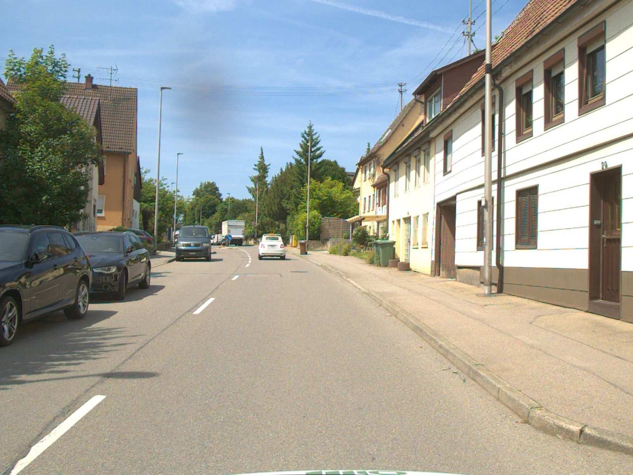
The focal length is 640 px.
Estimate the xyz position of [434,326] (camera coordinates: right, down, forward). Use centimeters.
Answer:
(182, 130, 982)

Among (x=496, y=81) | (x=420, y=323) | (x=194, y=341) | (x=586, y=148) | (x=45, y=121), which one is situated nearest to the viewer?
(x=194, y=341)

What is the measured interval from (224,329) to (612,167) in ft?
22.0

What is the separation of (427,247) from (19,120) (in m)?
14.9

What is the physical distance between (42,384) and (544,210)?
979 cm

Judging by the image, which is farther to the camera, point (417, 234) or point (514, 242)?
point (417, 234)

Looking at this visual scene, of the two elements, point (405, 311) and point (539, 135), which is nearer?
point (405, 311)

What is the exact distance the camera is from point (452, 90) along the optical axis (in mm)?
23339

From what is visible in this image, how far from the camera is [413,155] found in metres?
25.2

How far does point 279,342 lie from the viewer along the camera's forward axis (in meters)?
9.09

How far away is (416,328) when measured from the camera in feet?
34.2

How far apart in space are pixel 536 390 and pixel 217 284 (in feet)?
46.2

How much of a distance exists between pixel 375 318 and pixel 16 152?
1426 cm

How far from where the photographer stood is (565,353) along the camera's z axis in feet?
25.0

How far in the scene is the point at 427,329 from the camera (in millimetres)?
9654

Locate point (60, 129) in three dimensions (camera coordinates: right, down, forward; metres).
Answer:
(-8.34, -3.35, 20.89)

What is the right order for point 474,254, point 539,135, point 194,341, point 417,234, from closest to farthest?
point 194,341
point 539,135
point 474,254
point 417,234

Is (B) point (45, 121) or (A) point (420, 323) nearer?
(A) point (420, 323)

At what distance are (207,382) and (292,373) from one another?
3.29 feet

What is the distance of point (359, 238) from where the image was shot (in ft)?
132

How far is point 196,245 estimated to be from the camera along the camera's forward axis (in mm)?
35283

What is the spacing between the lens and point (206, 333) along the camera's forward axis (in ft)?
32.3

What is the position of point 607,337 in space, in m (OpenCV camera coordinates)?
(3.85, 1.25, 8.40)
